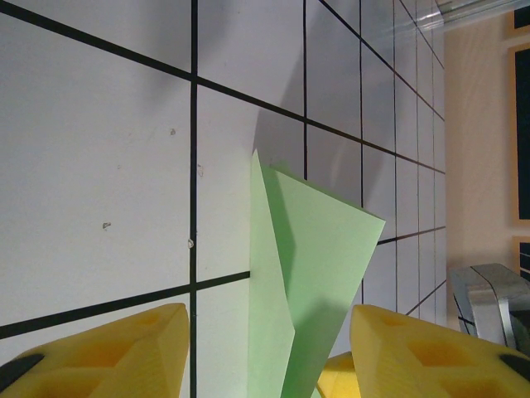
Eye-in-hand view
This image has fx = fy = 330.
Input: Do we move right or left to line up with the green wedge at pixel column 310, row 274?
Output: Right
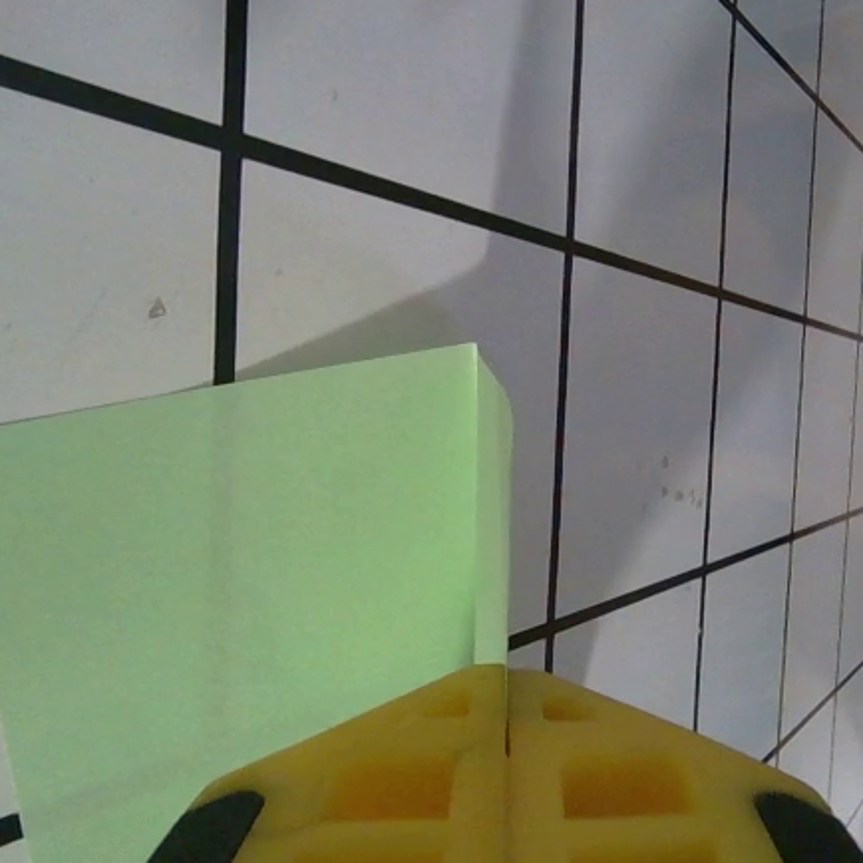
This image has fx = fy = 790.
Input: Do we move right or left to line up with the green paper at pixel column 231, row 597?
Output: Left
